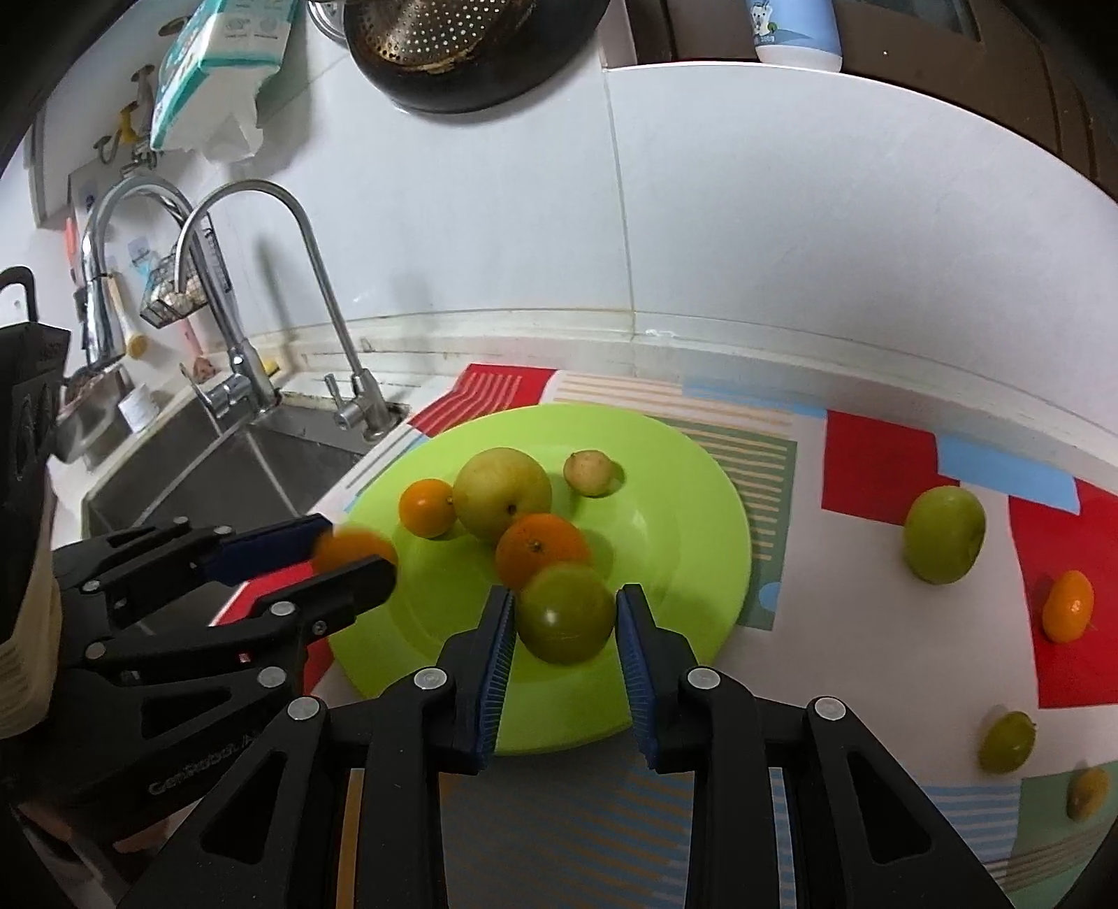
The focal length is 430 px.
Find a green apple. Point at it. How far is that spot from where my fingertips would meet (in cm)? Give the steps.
Where the fingertips would meet: pixel (568, 599), depth: about 12.9 cm
Green apple: pixel (498, 487), depth: about 20.1 cm
Ahead = object depth - fingertip depth = 20.1 - 12.9 = 7.2 cm
Right of the fingertips: about -3.2 cm
Down from the fingertips: about -3.3 cm
Straight-line distance = sqrt(ahead^2 + right^2 + down^2) = sqrt(7.2^2 + (-3.2)^2 + (-3.3)^2) = 8.5 cm
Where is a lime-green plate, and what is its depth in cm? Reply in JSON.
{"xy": [673, 531], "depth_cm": 20.8}
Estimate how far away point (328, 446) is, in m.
0.385
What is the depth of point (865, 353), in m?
0.236
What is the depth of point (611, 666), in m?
0.158
